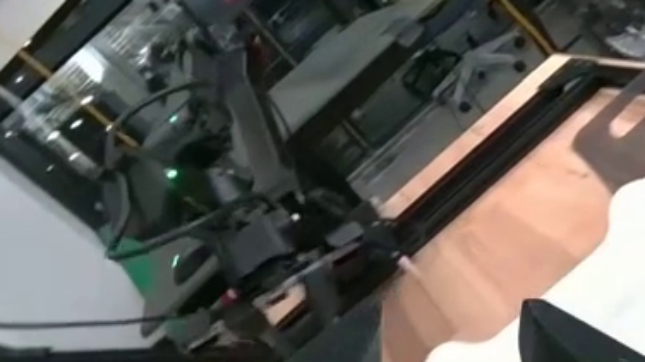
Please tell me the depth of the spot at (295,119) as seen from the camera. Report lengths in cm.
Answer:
101.7
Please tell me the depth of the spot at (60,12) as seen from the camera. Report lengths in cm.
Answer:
341.1
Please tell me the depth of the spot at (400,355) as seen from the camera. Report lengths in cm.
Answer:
51.1
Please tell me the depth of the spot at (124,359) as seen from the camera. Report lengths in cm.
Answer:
63.7
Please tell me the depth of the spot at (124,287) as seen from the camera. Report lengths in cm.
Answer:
365.7
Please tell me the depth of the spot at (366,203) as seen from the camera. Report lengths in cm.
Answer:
76.1
